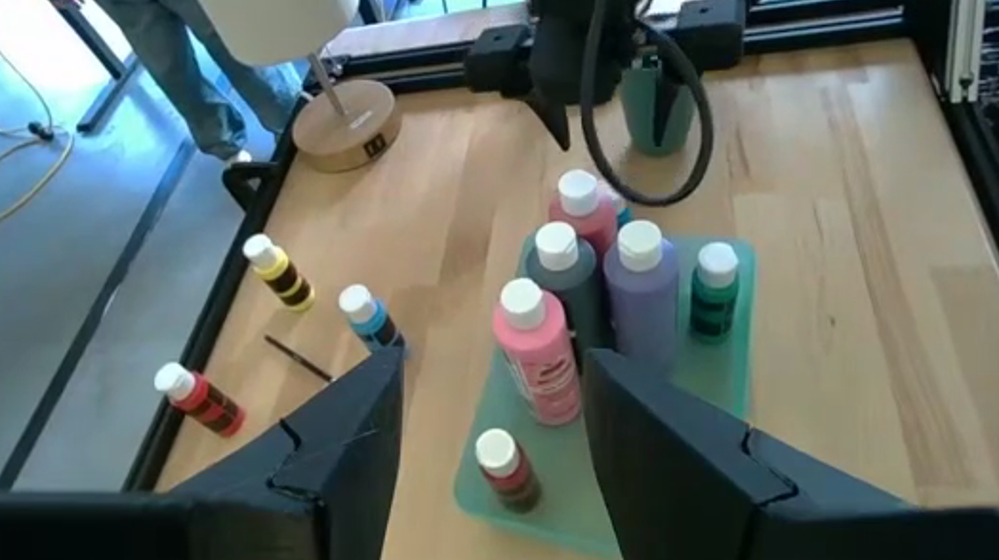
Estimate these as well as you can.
To bring the tool in line with the purple bottle at (643, 260), nudge it right.
The gap between the jaw tips and the pink bottle at (529, 317) is about 29.0 centimeters.
Projected onto the approach axis, the distance from the fingertips to the purple bottle at (643, 260) comes to 27.6 centimeters.
